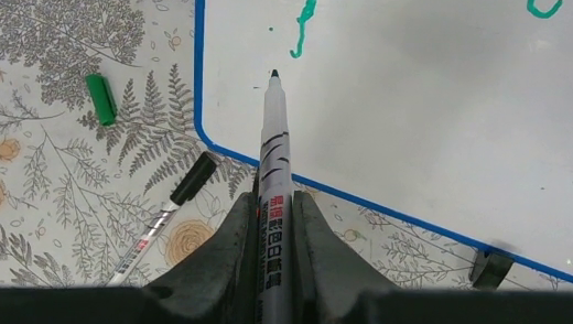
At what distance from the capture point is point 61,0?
389mm

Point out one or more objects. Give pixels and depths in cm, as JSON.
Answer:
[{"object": "grey marker", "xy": [273, 151], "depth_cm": 15.6}]

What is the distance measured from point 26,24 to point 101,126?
0.12m

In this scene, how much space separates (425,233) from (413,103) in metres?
0.11

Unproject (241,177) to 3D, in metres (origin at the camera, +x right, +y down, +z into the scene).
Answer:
(-0.033, 0.011, 0.347)

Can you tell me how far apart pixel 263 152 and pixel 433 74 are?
125mm

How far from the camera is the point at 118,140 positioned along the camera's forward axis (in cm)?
36.4

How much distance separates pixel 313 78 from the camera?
26.9 cm

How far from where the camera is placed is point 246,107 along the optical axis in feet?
0.97

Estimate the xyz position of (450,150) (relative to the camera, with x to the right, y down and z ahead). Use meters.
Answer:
(0.091, -0.007, 0.266)

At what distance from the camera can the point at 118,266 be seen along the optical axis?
0.34 m

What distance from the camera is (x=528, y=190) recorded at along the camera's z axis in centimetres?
26.2

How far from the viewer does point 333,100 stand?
27.4 cm

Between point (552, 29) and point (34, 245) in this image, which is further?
point (34, 245)

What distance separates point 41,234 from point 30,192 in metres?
0.03

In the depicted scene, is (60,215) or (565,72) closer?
(565,72)

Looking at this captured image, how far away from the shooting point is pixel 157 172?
356mm

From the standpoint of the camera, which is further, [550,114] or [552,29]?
[550,114]
